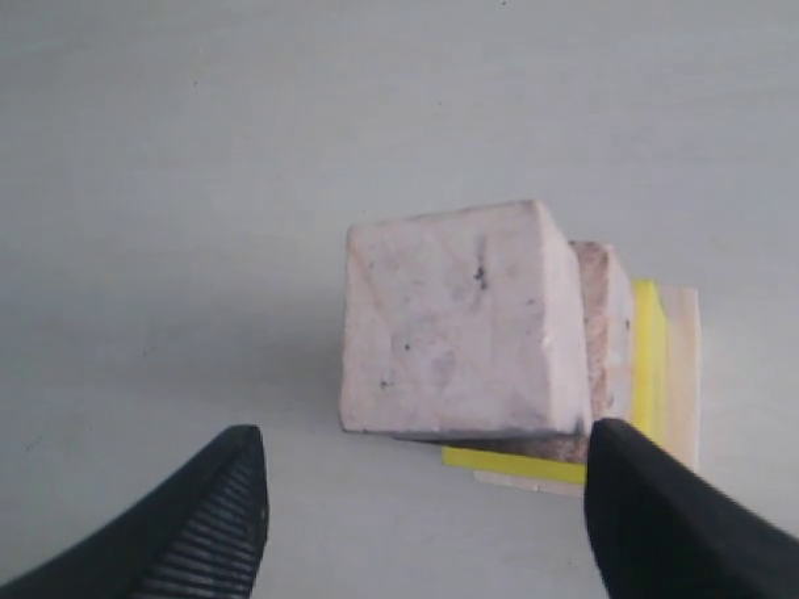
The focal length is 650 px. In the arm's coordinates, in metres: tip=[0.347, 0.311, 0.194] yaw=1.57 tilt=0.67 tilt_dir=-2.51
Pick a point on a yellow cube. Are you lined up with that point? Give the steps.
Yellow cube: at (647, 356)
Where the gripper would land if it went straight down: (526, 447)
Gap right in the image ≈ 0.033 m
Gap up in the image ≈ 0.026 m
Image right, in the arm's axes = (cos(yaw), sin(yaw)) = (cos(1.57), sin(1.57)) = (0.001, 1.000)
Image up, in the arm's axes = (-sin(yaw), cos(yaw)) = (-1.000, 0.001)
Move = gap right · image right + gap up · image up = 0.033 · (0.001, 1.000) + 0.026 · (-1.000, 0.001) = (-0.026, 0.033) m
Target = tip + move = (0.347, 0.311) + (-0.026, 0.033) = (0.321, 0.344) m
Distance to move = √((-0.026)² + 0.033²) = 0.042 m
Lined up (within 0.02 m)? 0.042 ≥ 0.02, so no
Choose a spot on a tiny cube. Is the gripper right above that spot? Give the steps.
Tiny cube: at (454, 322)
Where the gripper would land if it went straight down: (526, 447)
Gap right in the image ≈ 0.008 m (as if seen from straight overhead; perspective puts the point's pixel left of the landing spot)
Gap up in the image ≈ 0.027 m
Image right, in the arm's axes = (cos(yaw), sin(yaw)) = (cos(1.57), sin(1.57)) = (0.001, 1.000)
Image up, in the arm's axes = (-sin(yaw), cos(yaw)) = (-1.000, 0.001)
Move = gap right · image right + gap up · image up = 0.008 · (0.001, 1.000) + 0.027 · (-1.000, 0.001) = (-0.027, 0.008) m
Target = tip + move = (0.347, 0.311) + (-0.027, 0.008) = (0.320, 0.319) m
Distance to move = √((-0.027)² + 0.008²) = 0.028 m
Lined up (within 0.02 m)? 0.028 ≥ 0.02, so no
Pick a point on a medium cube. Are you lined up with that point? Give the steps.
Medium cube: at (607, 327)
Where the gripper would land if it went straight down: (526, 447)
Gap right in the image ≈ 0.029 m
Gap up in the image ≈ 0.029 m
Image right, in the arm's axes = (cos(yaw), sin(yaw)) = (cos(1.57), sin(1.57)) = (0.001, 1.000)
Image up, in the arm's axes = (-sin(yaw), cos(yaw)) = (-1.000, 0.001)
Move = gap right · image right + gap up · image up = 0.029 · (0.001, 1.000) + 0.029 · (-1.000, 0.001) = (-0.029, 0.029) m
Target = tip + move = (0.347, 0.311) + (-0.029, 0.029) = (0.318, 0.340) m
Distance to move = √((-0.029)² + 0.029²) = 0.041 m
Lined up (within 0.02 m)? 0.041 ≥ 0.02, so no
